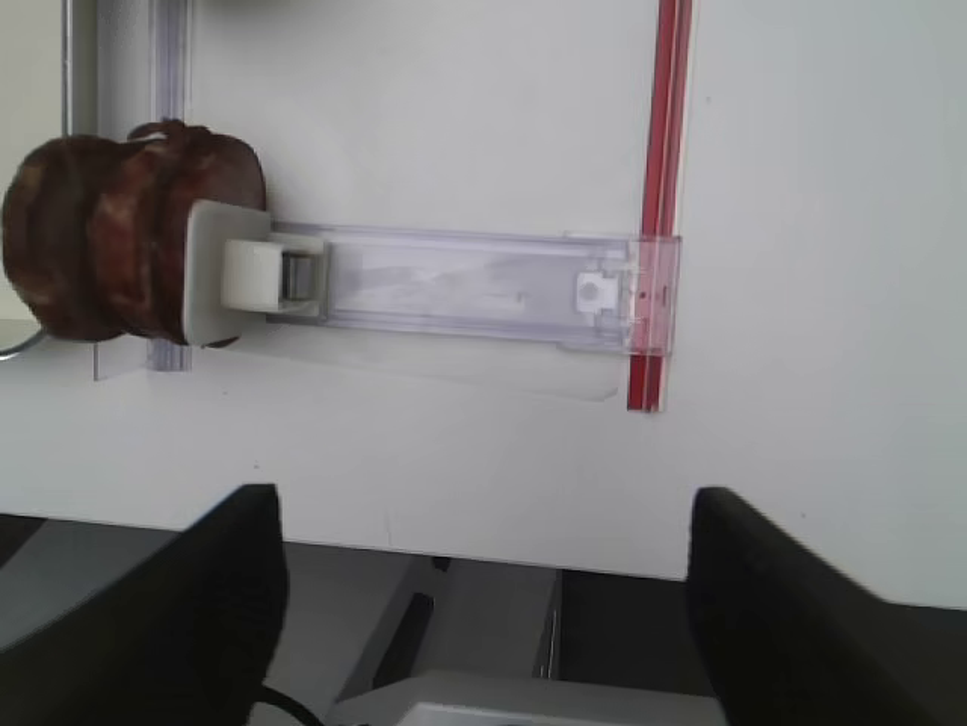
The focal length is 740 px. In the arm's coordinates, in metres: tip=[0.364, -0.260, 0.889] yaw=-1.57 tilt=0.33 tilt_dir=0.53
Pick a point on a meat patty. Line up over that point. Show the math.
Meat patty: at (52, 195)
Spot straight below the gripper: (548, 403)
Gap right in the image ≈ -0.124 m
Gap up in the image ≈ 0.061 m
Image right, in the arm's axes = (cos(yaw), sin(yaw)) = (cos(-1.57), sin(-1.57)) = (0.001, -1.000)
Image up, in the arm's axes = (-sin(yaw), cos(yaw)) = (1.000, 0.001)
Move = gap right × image right + gap up × image up = -0.124 × (0.001, -1.000) + 0.061 × (1.000, 0.001) = (0.061, 0.124) m
Goal = tip + move = (0.364, -0.260) + (0.061, 0.124) = (0.425, -0.136) m
Length of the move = √(0.061² + 0.124²) = 0.138 m
Lined up already (within 0.02 m)? 0.138 ≥ 0.02, so no
